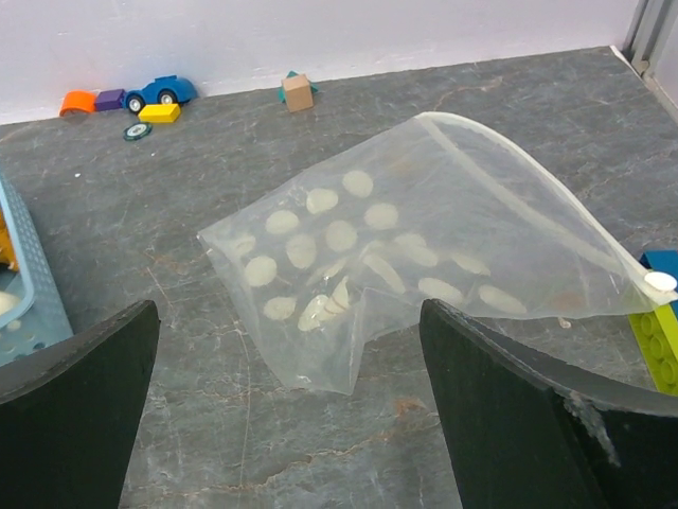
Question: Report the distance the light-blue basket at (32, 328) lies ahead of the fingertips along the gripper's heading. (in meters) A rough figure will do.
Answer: ~0.08 meters

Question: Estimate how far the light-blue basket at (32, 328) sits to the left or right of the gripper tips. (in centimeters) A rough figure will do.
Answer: Left: 19 centimeters

